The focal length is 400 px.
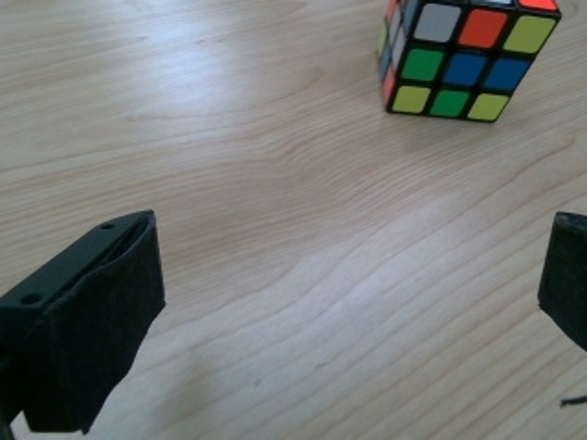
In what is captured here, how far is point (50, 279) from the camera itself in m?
0.065

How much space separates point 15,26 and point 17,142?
0.084 meters

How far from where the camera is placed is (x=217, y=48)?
208 millimetres

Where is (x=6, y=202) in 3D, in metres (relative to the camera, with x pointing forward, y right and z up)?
(0.147, -0.104, 0.006)

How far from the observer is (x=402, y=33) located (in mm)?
165

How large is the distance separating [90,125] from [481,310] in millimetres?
172

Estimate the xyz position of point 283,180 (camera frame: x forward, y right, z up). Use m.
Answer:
(0.162, -0.004, 0.016)

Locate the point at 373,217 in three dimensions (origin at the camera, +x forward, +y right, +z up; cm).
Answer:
(15.5, 3.1, 0.1)

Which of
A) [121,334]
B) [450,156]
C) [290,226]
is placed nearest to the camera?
[121,334]

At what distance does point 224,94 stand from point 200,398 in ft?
0.436

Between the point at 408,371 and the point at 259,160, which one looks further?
the point at 259,160

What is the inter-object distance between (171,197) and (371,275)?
81 millimetres

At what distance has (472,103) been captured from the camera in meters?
0.182

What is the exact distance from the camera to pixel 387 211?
157 mm

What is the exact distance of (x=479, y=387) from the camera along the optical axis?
0.398 feet

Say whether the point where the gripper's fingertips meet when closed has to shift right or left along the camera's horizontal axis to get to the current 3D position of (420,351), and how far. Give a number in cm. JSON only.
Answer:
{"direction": "right", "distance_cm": 2.6}

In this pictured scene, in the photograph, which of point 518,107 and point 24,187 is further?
point 518,107

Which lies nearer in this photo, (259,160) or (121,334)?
(121,334)

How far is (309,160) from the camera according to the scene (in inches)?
6.64

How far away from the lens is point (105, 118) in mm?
174

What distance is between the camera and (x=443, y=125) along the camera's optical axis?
187 mm

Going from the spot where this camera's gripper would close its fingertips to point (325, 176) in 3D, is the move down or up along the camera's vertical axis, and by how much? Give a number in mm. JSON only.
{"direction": "up", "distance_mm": 24}

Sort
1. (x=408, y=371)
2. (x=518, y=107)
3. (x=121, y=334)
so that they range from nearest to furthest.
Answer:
(x=121, y=334) < (x=408, y=371) < (x=518, y=107)

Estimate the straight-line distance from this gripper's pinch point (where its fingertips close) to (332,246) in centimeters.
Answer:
3.4

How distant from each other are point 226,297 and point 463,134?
0.437 feet

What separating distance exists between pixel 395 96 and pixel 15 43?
0.186 m

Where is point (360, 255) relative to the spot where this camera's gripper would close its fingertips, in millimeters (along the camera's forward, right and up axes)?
(33, 10, -7)
